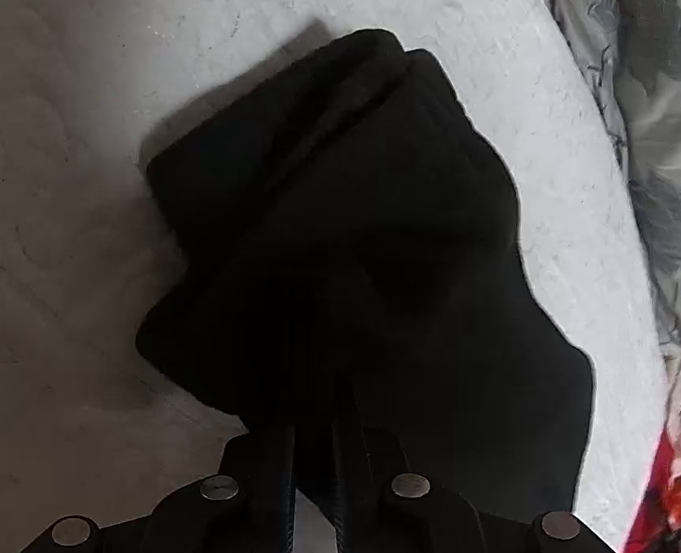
**Give me the range from the camera to point (426, 456). Answer in m.**
It's 0.161 metres away.

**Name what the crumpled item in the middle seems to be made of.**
soft fabric

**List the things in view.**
black cloth item, whitish surface, grey and red material at right, black gripper

**what is distance of point (582, 490) to the camera
Answer in m.**
0.343 metres.

**Is the black pants at (366, 235) located more distant from the camera compared to point (112, 122)? Return a boolean.**
True

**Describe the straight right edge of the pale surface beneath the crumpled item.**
The right edge of the pale surface is curved, not straight.

